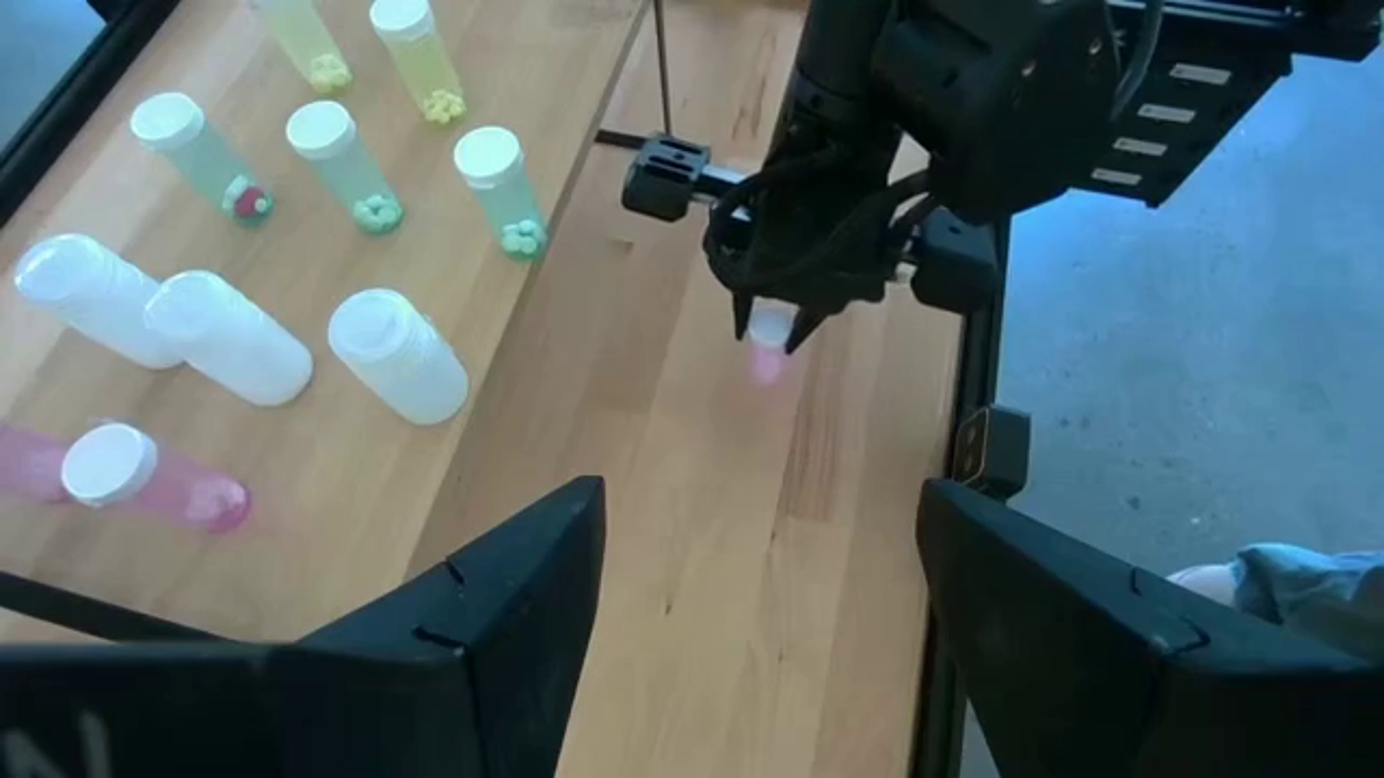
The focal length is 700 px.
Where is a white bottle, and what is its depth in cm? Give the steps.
Pixel: (223, 333)
Edges: (203, 372), (256, 307)
Span in pixels = √((256 - 203)² + (372 - 307)²) = 84 px
Physical span ≈ 3.2 cm
Distance from the camera = focal length × physical span / span in pixels = 700 × 3.2 / 84 = 26.7 cm
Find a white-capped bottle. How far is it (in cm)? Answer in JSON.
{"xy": [386, 342], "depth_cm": 24.9}
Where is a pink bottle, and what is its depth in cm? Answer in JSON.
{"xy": [122, 472], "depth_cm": 23.1}
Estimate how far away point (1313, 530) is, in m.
1.225
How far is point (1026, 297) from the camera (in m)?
1.424
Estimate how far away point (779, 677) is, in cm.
39.3
